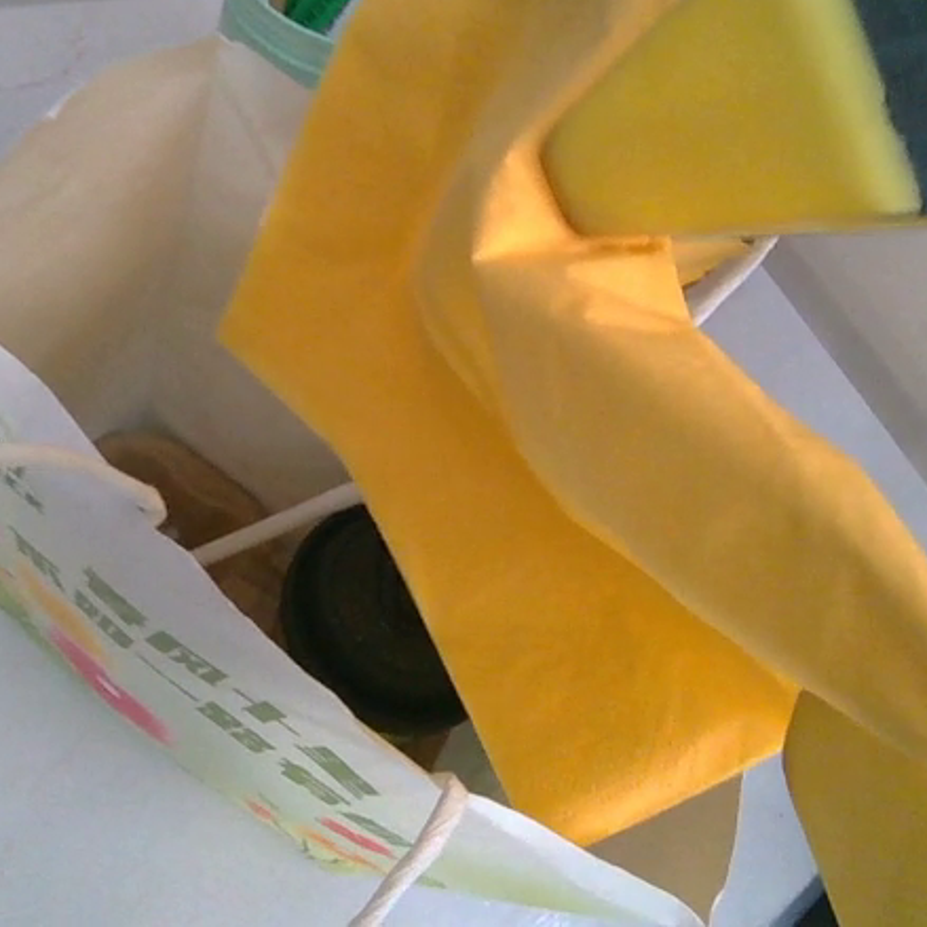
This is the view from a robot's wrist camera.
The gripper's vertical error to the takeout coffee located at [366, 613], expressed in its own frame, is 12 cm down.
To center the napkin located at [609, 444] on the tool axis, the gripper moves 3 cm to the right and 3 cm up.
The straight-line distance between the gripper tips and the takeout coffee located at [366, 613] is 20 cm.
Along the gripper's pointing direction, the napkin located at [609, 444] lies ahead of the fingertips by 2 cm.
